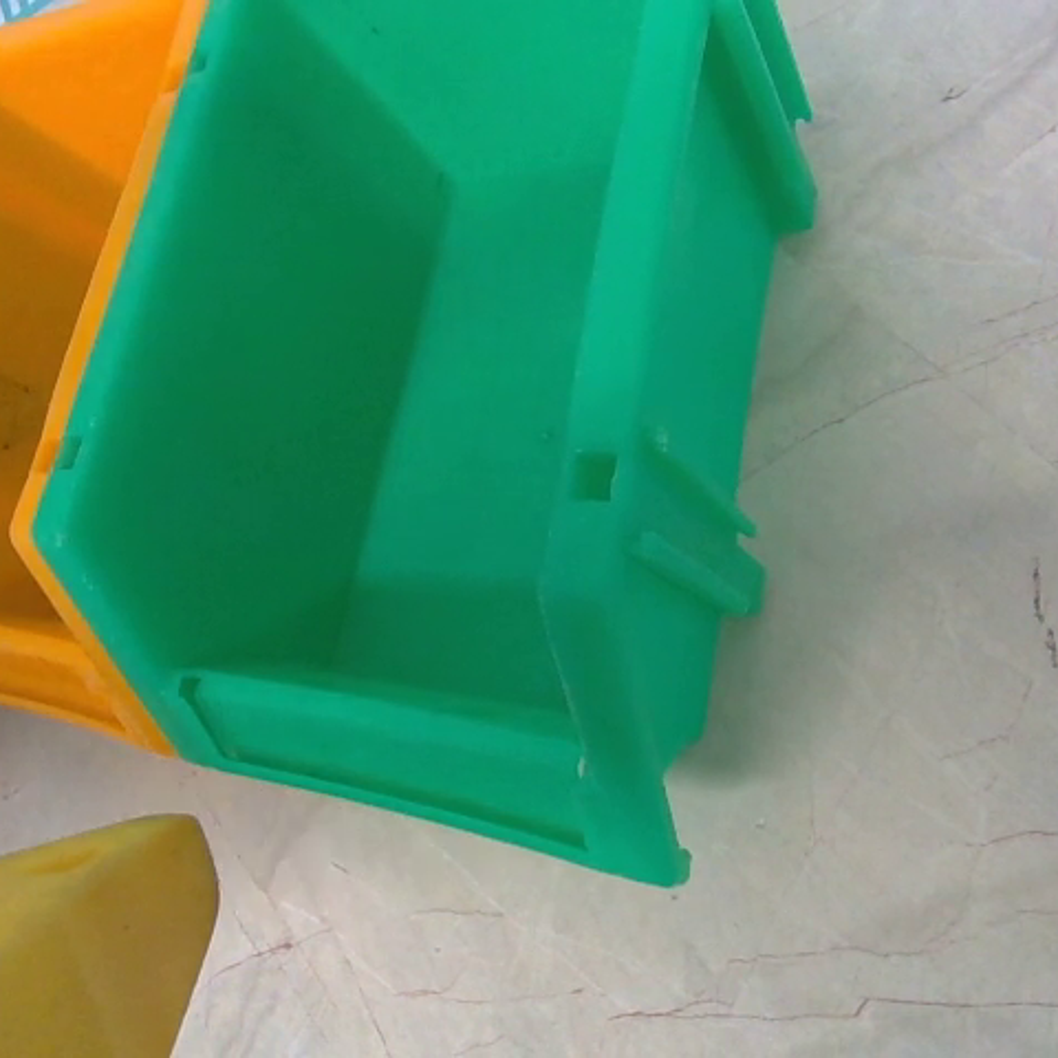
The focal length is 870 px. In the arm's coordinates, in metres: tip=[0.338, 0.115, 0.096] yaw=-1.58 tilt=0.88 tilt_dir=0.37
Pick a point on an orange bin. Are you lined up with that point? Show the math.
Orange bin: pixel (51, 104)
Spot straight below the gripper: (818, 846)
Error right in the image ≈ -0.188 m
Error up in the image ≈ 0.199 m
Image right, in the arm's axes = (cos(yaw), sin(yaw)) = (cos(-1.58), sin(-1.58)) = (-0.009, -1.000)
Image up, in the arm's axes = (-sin(yaw), cos(yaw)) = (1.000, -0.009)
Move = error right × image right + error up × image up = -0.188 × (-0.009, -1.000) + 0.199 × (1.000, -0.009) = (0.201, 0.186) m
Goal = tip + move = (0.338, 0.115) + (0.201, 0.186) = (0.539, 0.301) m
Length of the move = √(0.201² + 0.186²) = 0.274 m
Lined up (within 0.02 m)? 0.274 ≥ 0.02, so no
